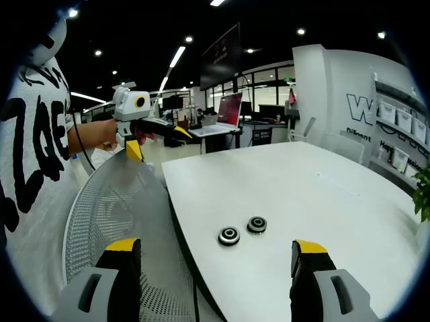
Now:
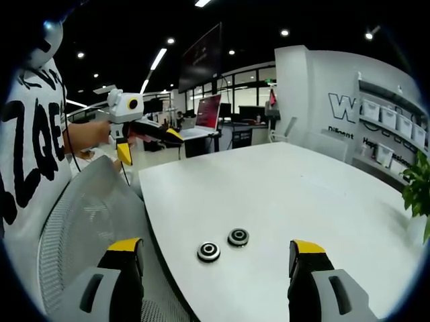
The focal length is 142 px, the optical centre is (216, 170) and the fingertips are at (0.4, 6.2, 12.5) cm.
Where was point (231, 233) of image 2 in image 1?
[250, 220]
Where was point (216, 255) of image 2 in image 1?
[236, 239]
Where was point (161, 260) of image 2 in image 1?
[182, 243]
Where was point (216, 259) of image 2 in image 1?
[235, 243]
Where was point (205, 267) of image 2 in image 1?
[225, 250]
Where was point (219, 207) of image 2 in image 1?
[239, 197]
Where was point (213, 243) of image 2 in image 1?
[233, 228]
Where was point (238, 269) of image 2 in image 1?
[256, 254]
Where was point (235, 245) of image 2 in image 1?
[254, 231]
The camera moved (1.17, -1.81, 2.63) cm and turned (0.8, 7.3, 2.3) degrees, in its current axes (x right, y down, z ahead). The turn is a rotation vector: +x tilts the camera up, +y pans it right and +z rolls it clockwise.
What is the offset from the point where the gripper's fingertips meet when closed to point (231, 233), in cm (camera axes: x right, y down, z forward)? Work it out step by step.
Match in image 1: (250, 220)
Lens distortion: too large to triangulate
Depth by eye ≈ 27.0 cm
Right of the camera ≈ 3.0 cm
Down from the camera ≈ 12.9 cm
Offset = (right, down, depth) - fingertips = (3.0, 12.9, 27.0) - (0.4, 6.2, 12.5) = (2.6, 6.7, 14.5) cm
Would the fingertips close on that exact spot? no
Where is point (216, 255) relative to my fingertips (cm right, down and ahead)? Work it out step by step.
Match in image 1: (236, 239)
Lens distortion: too large to triangulate
Depth by eye ≈ 22.3 cm
Right of the camera ≈ 0.0 cm
Down from the camera ≈ 15.2 cm
Offset = (right, down, depth) - fingertips = (0.0, 15.2, 22.3) - (0.4, 6.2, 12.5) = (-0.4, 9.0, 9.8) cm
Would the fingertips close on that exact spot? no
